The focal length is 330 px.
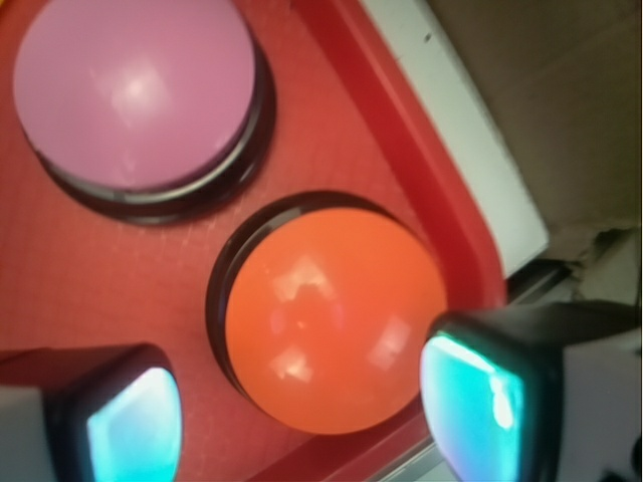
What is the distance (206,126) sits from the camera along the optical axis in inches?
3.85

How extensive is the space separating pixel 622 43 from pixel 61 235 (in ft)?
0.647

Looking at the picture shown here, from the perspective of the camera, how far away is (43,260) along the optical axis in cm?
11.3

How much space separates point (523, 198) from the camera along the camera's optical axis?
15.2 cm

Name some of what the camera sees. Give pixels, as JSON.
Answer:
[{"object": "red tray", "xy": [403, 131]}, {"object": "orange button", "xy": [333, 315]}]

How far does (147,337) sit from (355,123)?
0.115 m

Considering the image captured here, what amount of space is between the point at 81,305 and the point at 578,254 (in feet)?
0.672

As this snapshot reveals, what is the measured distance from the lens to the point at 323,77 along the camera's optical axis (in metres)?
0.131

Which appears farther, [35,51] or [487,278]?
[487,278]

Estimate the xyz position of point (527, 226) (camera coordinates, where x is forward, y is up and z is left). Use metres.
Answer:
(0.152, 0.009, -0.105)

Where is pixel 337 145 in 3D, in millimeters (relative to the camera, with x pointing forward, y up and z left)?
(133, 40, -13)

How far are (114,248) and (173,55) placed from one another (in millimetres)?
68

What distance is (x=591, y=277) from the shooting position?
138 mm

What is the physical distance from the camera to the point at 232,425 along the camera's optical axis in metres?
0.125

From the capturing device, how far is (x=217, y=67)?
98mm

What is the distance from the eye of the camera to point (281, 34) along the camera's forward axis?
0.420 feet
